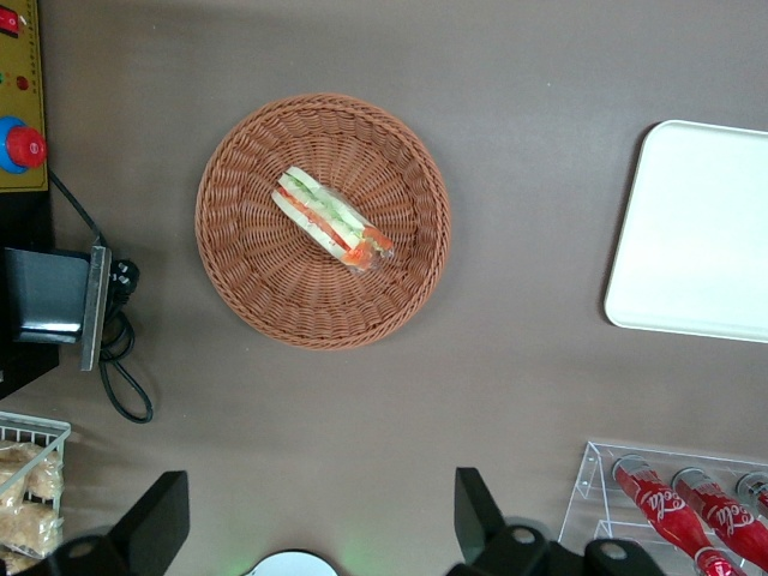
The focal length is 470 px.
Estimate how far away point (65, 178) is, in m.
0.576
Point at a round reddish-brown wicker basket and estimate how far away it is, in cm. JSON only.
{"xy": [252, 283], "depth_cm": 58.0}
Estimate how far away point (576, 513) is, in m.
0.694
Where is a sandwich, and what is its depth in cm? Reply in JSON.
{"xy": [330, 220], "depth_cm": 50.8}
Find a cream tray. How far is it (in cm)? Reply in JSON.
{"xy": [696, 229], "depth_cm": 60.4}
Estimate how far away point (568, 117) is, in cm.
57.5
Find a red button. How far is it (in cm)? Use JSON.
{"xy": [18, 144], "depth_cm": 49.5}
